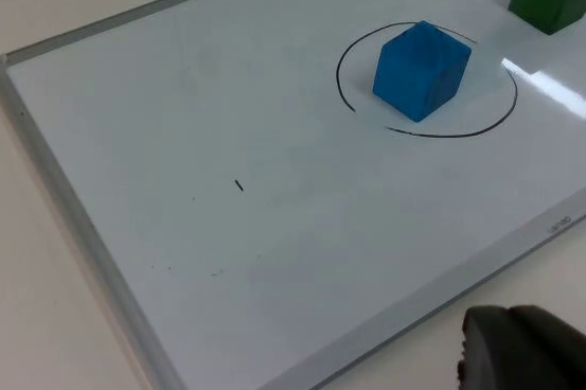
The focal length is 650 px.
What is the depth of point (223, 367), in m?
0.393
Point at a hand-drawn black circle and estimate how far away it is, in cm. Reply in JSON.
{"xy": [377, 31], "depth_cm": 59.8}
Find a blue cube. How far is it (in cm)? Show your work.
Pixel: (422, 63)
Edge pixels: (396, 108), (442, 31)
Span in pixels = √((442 − 396)² + (108 − 31)²) = 90 px
Real span ≈ 6.8 cm
Distance from the camera = focal length × real span / span in pixels = 650 × 6.8 / 90 = 49.1 cm
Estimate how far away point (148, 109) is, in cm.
53.4
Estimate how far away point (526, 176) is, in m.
0.489
